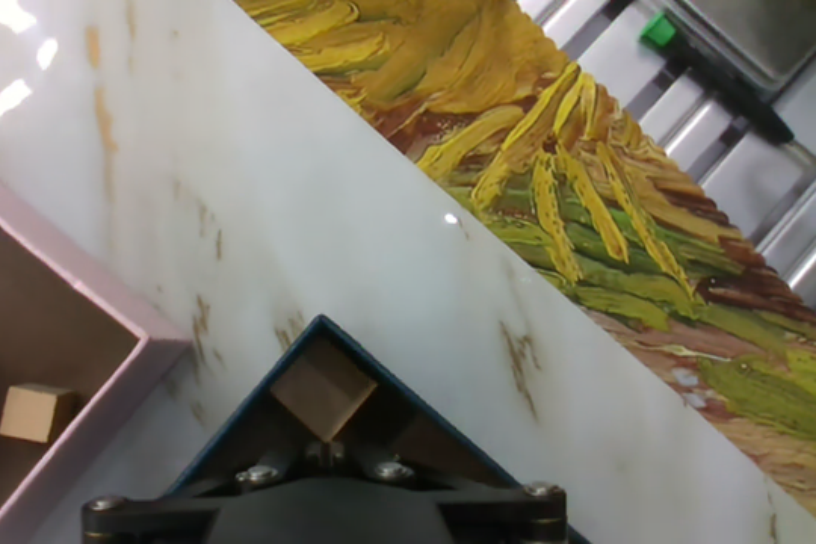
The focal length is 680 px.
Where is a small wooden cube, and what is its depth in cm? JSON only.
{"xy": [41, 407], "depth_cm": 27.0}
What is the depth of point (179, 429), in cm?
29.2
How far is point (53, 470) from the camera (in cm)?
23.6
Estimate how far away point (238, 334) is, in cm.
29.7
